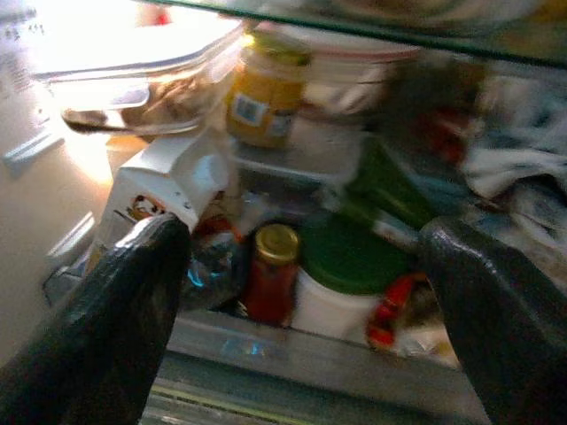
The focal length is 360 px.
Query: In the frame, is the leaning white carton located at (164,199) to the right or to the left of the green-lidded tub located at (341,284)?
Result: left
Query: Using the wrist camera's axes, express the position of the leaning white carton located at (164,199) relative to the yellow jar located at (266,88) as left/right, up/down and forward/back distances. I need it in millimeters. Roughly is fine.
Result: 73 mm left; 92 mm down; 35 mm back
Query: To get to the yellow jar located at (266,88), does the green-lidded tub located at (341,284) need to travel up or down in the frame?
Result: up
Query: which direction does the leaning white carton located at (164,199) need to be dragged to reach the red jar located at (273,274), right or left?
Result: right
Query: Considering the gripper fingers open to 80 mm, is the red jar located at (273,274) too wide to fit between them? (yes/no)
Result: no
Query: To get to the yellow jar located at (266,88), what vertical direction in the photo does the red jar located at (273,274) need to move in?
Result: up
